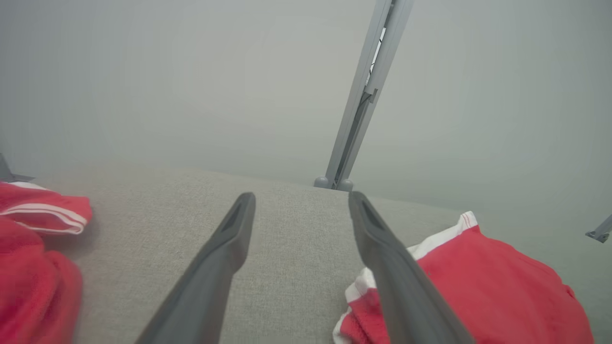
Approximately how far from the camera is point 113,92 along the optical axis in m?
0.548

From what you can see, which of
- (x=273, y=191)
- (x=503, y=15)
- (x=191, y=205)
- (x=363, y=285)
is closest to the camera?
(x=363, y=285)

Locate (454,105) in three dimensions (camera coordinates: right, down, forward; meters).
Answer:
(0.373, -0.193, 0.584)

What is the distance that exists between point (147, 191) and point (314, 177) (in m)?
0.453

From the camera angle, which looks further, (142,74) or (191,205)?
(142,74)

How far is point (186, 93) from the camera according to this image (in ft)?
1.822

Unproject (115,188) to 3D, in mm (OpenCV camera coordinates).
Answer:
(-242, 9, 290)

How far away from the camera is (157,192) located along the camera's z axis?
300 millimetres

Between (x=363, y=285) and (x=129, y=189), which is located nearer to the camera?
(x=363, y=285)

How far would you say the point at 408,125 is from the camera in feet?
2.015

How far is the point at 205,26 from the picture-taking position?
484 millimetres

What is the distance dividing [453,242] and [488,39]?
19.92 inches

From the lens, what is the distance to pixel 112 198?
27.1cm

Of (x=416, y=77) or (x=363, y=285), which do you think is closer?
(x=363, y=285)

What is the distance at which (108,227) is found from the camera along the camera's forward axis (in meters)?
0.232

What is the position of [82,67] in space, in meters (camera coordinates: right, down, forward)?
(-0.519, -0.265, 0.516)

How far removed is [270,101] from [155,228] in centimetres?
41.4

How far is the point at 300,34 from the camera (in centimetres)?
49.8

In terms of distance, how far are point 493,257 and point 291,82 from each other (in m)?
0.495

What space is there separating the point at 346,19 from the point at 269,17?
161 mm

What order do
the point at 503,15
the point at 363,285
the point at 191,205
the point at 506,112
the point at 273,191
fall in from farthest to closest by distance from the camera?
the point at 506,112, the point at 503,15, the point at 273,191, the point at 191,205, the point at 363,285

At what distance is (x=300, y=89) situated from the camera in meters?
0.556

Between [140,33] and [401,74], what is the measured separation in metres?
0.588
